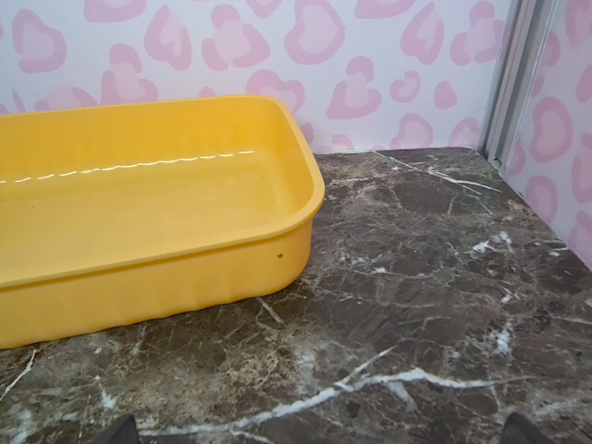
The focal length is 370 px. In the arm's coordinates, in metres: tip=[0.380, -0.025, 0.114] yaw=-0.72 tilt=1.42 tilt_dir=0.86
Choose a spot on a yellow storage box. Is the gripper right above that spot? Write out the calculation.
Yellow storage box: pixel (51, 272)
Where the gripper would land: below the image
Gap right in the image ~ -0.152 m
Gap up in the image ~ 0.091 m
Image right, in the arm's axes = (cos(yaw), sin(yaw)) = (cos(-0.72), sin(-0.72)) = (0.752, -0.659)
Image up, in the arm's axes = (-sin(yaw), cos(yaw)) = (0.659, 0.752)
Move = gap right * image right + gap up * image up = -0.152 * (0.752, -0.659) + 0.091 * (0.659, 0.752) = (-0.054, 0.169) m
New position = tip + move = (0.380, -0.025) + (-0.054, 0.169) = (0.326, 0.144) m
Distance to move = sqrt((-0.054)**2 + 0.169**2) = 0.177 m
Lined up (within 0.02 m)? 0.177 >= 0.02, so no
